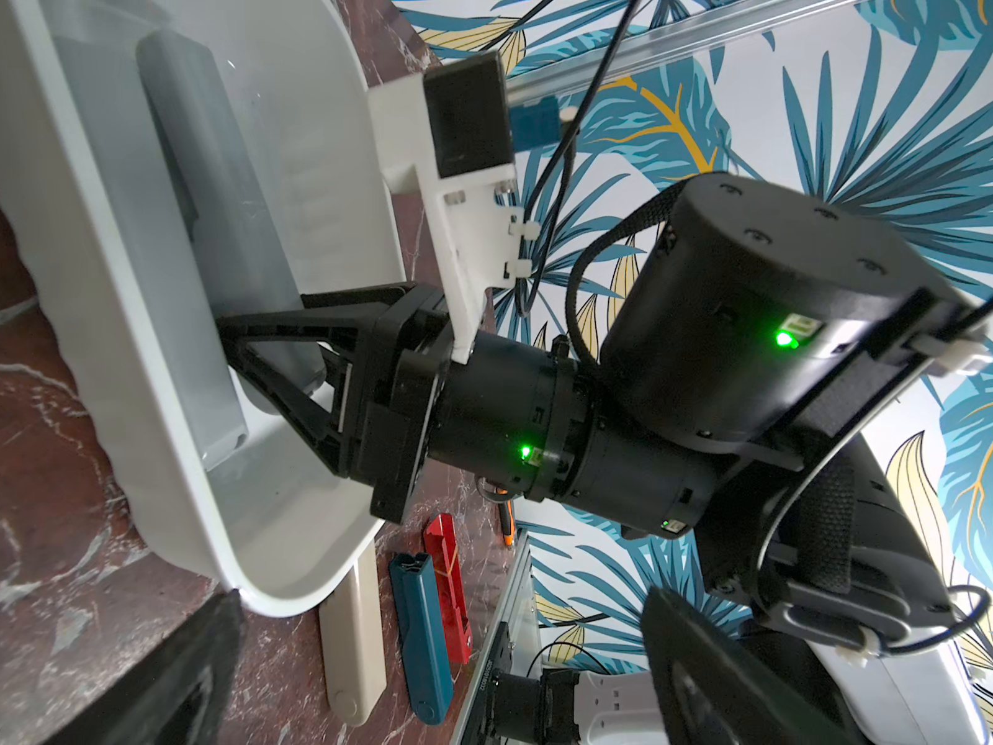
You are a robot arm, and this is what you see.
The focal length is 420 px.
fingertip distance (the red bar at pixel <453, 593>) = 37.3 cm.
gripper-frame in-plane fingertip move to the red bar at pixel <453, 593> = Right 1.3 cm; down 29.8 cm.
